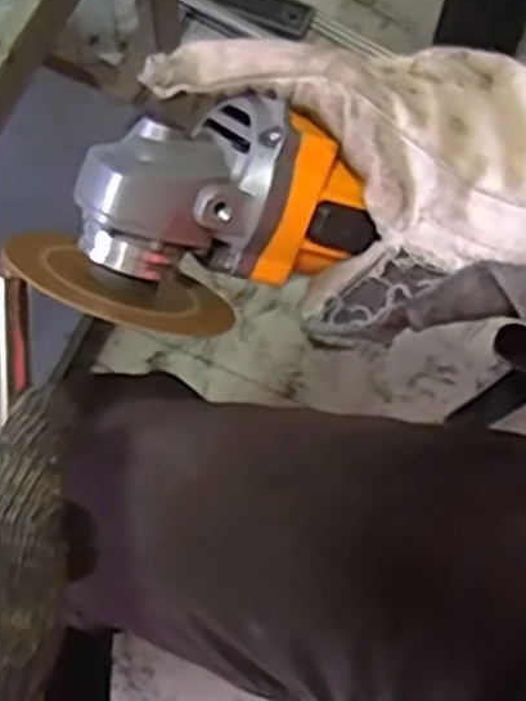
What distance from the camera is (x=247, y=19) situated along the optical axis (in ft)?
3.806

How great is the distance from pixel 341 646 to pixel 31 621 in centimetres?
17.2

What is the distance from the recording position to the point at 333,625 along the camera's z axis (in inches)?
16.82

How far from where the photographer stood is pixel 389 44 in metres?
1.197

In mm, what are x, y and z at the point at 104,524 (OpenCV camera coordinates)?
(-73, 81, 438)

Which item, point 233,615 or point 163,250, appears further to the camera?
point 233,615

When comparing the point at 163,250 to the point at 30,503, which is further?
the point at 163,250

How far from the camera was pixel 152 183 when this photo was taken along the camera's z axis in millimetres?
353

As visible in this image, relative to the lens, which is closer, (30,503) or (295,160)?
(30,503)

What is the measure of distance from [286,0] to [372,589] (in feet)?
3.025

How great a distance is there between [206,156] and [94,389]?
0.183 meters

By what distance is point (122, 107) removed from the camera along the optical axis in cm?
100.2

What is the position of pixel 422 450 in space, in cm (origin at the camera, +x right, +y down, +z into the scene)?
(7.1, 4.6, 44.4)

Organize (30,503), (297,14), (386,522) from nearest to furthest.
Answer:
(30,503) < (386,522) < (297,14)

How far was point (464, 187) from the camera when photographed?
362mm

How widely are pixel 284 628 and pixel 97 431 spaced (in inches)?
4.88

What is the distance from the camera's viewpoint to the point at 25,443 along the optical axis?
0.333 m

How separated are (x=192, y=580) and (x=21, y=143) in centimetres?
68.2

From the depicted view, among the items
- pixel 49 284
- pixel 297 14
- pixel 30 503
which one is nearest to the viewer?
pixel 30 503

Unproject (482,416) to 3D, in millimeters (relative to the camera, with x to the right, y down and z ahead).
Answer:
(129, 39, 586)

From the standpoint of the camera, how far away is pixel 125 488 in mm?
444

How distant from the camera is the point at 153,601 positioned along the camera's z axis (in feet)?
1.461

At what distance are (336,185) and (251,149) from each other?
0.041 meters
